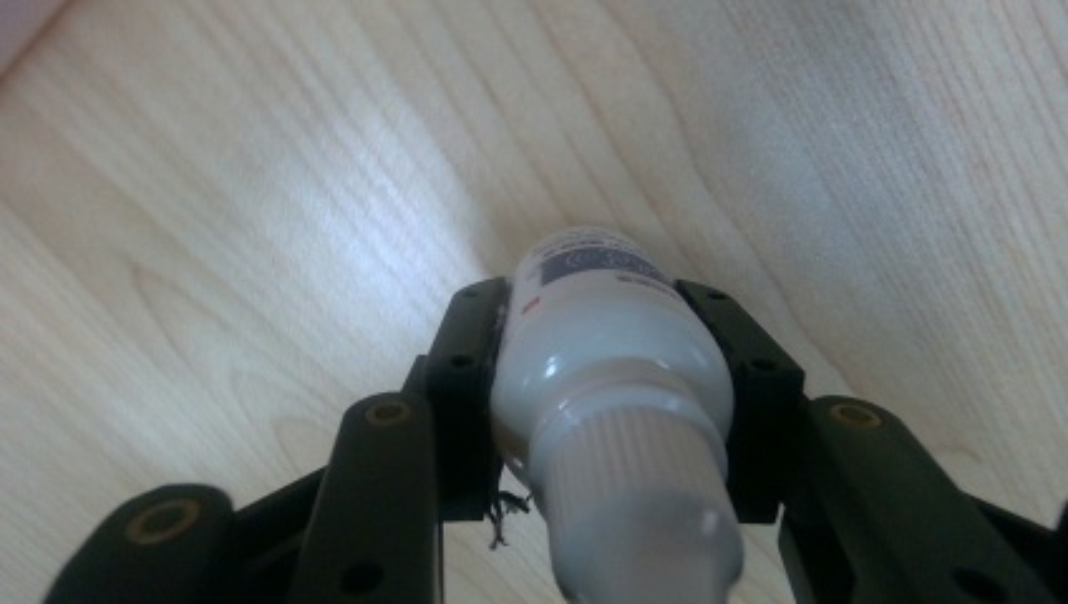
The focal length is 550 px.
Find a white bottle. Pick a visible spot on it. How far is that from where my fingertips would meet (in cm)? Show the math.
Where the fingertips would meet: at (576, 343), depth ≈ 11.2 cm
White bottle: at (613, 396), depth ≈ 6.3 cm
Forward = object depth − fingertip depth = 6.3 − 11.2 = -4.9 cm
Right of the fingertips ≈ 0.0 cm
Down from the fingertips ≈ 0.2 cm
Total distance = √(forward² + right² + down²) = √((-4.9)² + 0.0² + 0.2²) = 4.9 cm
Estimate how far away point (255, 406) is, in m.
0.130
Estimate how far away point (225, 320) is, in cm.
12.3
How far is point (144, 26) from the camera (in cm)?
10.4
